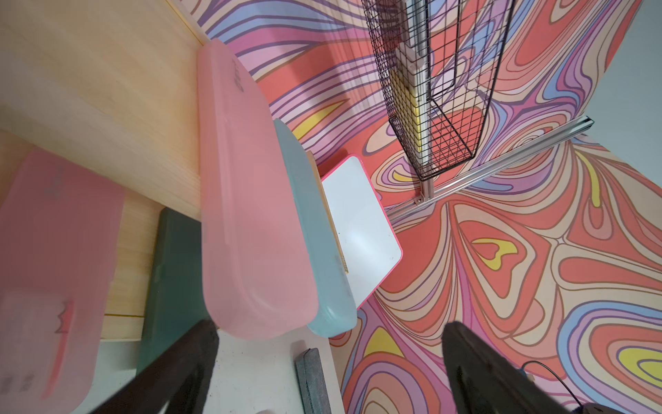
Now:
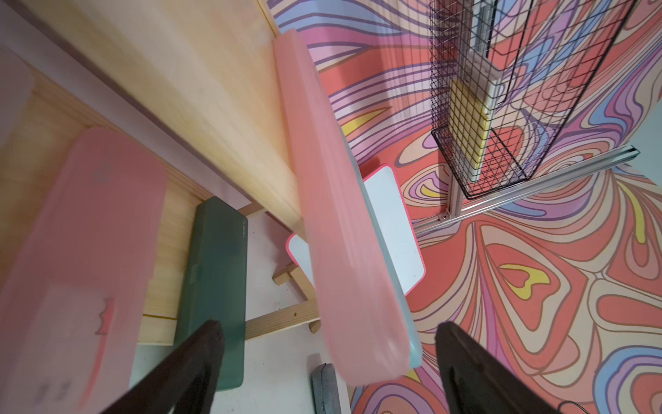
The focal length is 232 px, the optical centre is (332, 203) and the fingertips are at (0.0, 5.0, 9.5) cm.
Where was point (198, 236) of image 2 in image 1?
[162, 240]
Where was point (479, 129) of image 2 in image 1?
[412, 115]
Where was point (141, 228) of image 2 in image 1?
[98, 236]
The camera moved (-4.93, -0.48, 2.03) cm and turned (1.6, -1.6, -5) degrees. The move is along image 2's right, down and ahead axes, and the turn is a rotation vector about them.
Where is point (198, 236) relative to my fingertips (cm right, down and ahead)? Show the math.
Match in image 1: (162, 240)
Lens distortion: small
Without the rotation = (162, 240) rotated by (-1.6, 1.6, 5) degrees = (168, 231)
Disparity in x = 168 − 198 = -30 px
Pixels from centre = 168 − 332 = -164 px
Depth = (focal length × move right − pixels from centre × move ahead) / disparity = (232 × (-4.93) − (-164) × 2.03) / (-30) = (-1143.76 − (-332.92)) / (-30) = -810.84 / (-30) = 27.0 cm
Right of the camera ≈ -15.7 cm
Down from the camera ≈ 3.6 cm
From the fingertips = (right, down, depth) − fingertips = (-15.7, 3.6, 27.0) − (0.0, 5.0, 9.5) = (-15.7, -1.4, 17.5) cm
If I closed now, would that point be between the fingertips? no
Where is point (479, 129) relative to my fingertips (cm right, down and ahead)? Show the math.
Match in image 1: (412, 115)
Lens distortion: small
Without the rotation = (412, 115) rotated by (-1.6, 1.6, 5) degrees = (426, 129)
Disparity in x = 426 − 479 = -53 px
Pixels from centre = 426 − 332 = 94 px
Depth = (focal length × move right − pixels from centre × move ahead) / disparity = (232 × (-4.93) − 94 × 2.03) / (-53) = (-1143.76 − 190.82) / (-53) = -1334.58 / (-53) = 25.2 cm
Right of the camera ≈ 16.0 cm
Down from the camera ≈ -7.6 cm
From the fingertips = (right, down, depth) − fingertips = (16.0, -7.6, 25.2) − (0.0, 5.0, 9.5) = (16.0, -12.6, 15.7) cm
If I closed now, would that point be between the fingertips? no
